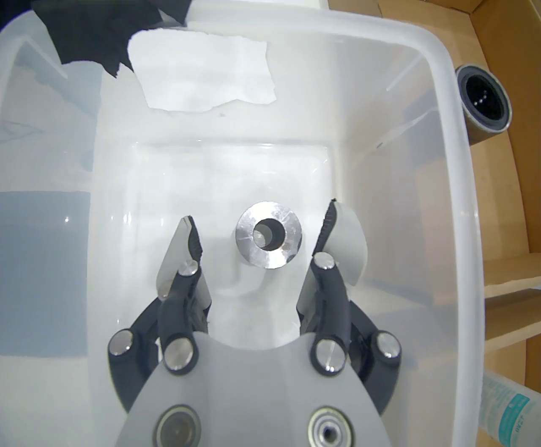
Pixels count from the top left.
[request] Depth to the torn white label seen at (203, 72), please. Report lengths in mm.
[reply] Seen from the camera, the torn white label seen at (203, 72) lies at a depth of 103 mm.
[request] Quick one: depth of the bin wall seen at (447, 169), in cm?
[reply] The bin wall seen at (447, 169) appears at a camera distance of 7.9 cm.
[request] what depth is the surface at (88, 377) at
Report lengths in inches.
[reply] The depth of the surface at (88, 377) is 5.5 in.
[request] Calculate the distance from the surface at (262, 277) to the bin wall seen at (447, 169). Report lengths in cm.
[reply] The distance separating the surface at (262, 277) and the bin wall seen at (447, 169) is roughly 13.2 cm.
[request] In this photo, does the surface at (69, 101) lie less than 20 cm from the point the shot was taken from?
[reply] Yes.
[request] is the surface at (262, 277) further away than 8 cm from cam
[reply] Yes.
